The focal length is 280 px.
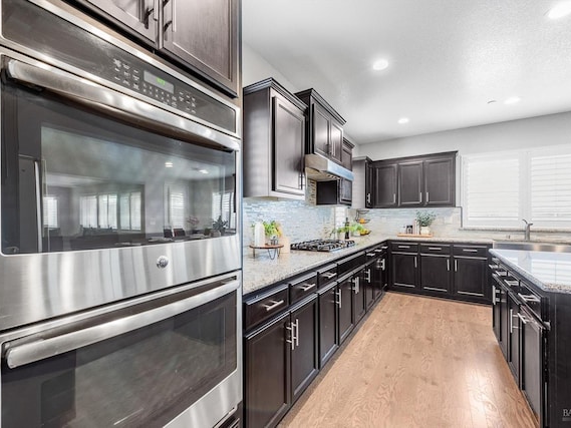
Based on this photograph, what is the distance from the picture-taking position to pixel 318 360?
7.02 ft

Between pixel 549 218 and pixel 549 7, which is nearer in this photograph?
pixel 549 7

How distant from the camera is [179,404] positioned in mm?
933

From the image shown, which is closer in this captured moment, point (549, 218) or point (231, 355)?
point (231, 355)

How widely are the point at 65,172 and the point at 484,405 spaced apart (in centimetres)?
271

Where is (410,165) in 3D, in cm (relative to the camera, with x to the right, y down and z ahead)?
(220, -85, 500)

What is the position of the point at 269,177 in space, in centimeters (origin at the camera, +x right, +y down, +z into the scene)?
(-13, -28, 213)

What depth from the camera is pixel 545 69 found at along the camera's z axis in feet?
9.75

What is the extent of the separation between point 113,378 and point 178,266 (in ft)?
1.13

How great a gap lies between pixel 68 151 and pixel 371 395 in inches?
92.3

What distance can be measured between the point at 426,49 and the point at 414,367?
283 cm

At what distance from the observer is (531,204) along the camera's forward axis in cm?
445

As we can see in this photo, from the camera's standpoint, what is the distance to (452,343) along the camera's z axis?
2.91 m

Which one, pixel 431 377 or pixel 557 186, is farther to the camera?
pixel 557 186

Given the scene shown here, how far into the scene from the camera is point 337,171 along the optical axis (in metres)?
3.04

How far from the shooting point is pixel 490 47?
256 centimetres

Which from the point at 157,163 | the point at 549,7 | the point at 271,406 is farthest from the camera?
the point at 549,7

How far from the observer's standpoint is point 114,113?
0.72 metres

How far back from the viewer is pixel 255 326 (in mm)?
1421

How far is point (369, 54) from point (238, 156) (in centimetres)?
217

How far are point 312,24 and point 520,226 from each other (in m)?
4.49

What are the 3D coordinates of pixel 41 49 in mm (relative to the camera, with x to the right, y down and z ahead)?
(-535, -360, 595)

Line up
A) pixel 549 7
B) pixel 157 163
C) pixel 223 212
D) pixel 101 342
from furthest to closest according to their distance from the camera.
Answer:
pixel 549 7 > pixel 223 212 > pixel 157 163 > pixel 101 342
